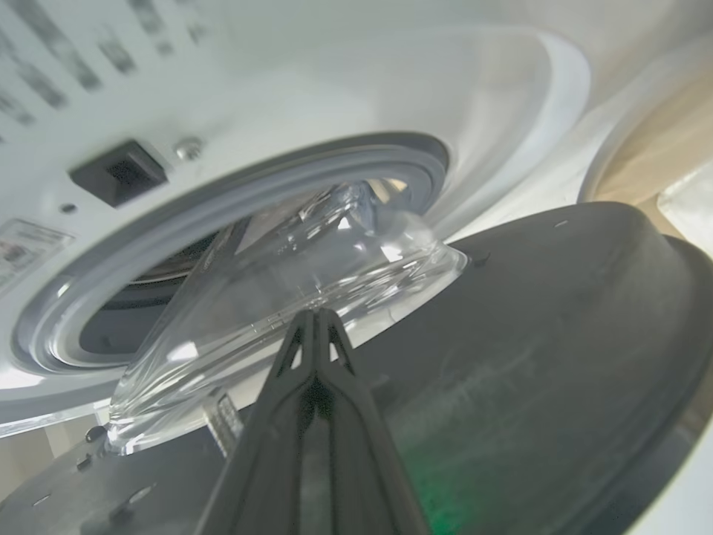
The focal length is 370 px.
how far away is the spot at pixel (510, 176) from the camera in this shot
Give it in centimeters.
29.6cm

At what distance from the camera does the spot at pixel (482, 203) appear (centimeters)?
34.2cm

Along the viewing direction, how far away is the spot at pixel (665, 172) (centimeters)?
27.8cm

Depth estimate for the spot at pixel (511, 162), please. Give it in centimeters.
27.1cm

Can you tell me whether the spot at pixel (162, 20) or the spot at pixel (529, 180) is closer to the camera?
the spot at pixel (162, 20)

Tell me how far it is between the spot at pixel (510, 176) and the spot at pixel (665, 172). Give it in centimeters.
10.3cm

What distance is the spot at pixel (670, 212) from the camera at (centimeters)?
34.1cm

